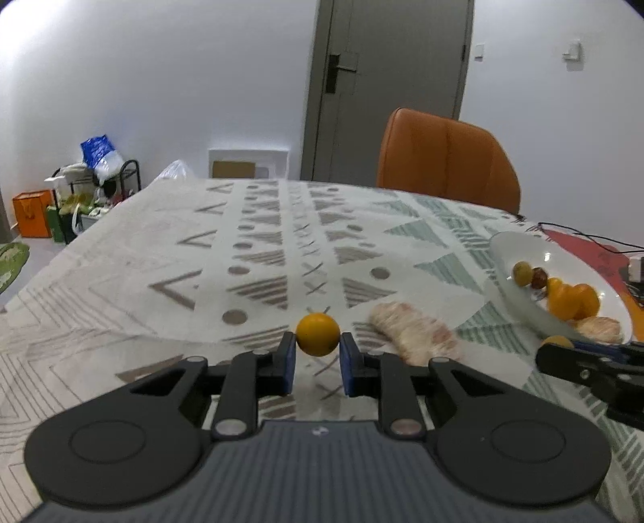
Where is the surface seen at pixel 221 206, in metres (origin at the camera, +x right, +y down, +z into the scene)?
(-0.127, -0.081, 0.370)

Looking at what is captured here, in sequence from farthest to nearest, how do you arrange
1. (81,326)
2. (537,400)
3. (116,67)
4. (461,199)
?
(116,67), (461,199), (81,326), (537,400)

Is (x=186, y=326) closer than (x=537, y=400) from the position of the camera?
No

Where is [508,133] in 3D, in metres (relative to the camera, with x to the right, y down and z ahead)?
(0.873, -0.624, 1.075)

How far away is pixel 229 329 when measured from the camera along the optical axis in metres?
0.200

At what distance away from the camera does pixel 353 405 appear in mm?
160

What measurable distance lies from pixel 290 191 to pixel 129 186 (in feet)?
5.267

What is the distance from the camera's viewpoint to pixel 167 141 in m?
1.444

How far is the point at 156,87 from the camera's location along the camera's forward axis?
1262 millimetres

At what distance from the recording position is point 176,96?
1.314 m

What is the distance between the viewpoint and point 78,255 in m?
0.240

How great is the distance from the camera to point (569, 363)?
11.4 centimetres

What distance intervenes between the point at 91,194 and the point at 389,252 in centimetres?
193.6

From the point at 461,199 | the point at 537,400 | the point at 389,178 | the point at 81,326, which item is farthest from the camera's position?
the point at 461,199

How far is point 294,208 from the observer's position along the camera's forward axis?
383 mm

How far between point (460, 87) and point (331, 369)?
5.987 feet

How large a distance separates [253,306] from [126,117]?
179.3 cm

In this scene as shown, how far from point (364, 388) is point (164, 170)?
1.650m

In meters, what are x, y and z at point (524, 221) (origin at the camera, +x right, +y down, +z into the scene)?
(0.381, -0.087, 0.458)

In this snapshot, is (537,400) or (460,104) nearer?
(537,400)

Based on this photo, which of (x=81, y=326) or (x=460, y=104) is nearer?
(x=81, y=326)

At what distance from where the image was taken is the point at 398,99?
56.04 inches

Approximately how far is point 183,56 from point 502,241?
1.711 meters
